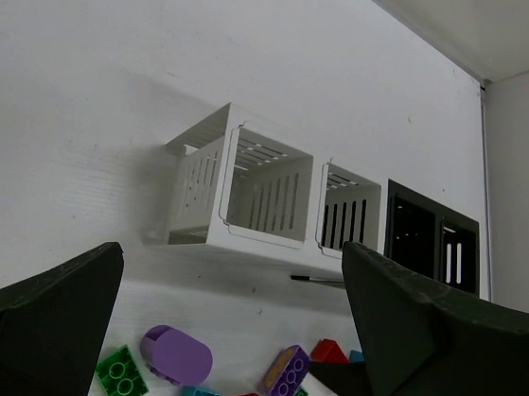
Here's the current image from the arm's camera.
(1) If someone blew on the purple lego @ column 175, row 355 from the side facing the middle of the photo, which way would it drift in the image, right or left?
Solution: left
(2) Of the left or right border of the picture, which does the green lego @ column 118, row 373 sit nearer to?
Solution: left
(3) After a horizontal flip (left swapped with right), which half of the image would the green lego @ column 118, row 373 be in, left or right?
Solution: right
